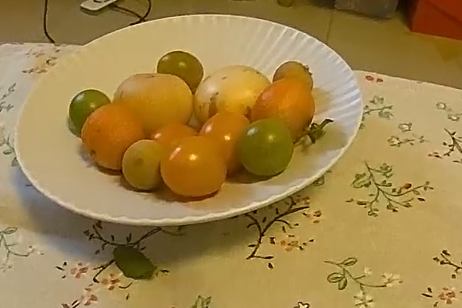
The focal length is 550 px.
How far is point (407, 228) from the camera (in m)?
0.312
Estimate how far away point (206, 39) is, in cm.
37.3
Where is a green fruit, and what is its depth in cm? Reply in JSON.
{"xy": [266, 147], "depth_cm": 27.4}
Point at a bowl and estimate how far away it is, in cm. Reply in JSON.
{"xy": [187, 207], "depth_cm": 26.1}
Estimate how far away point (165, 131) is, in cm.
29.9
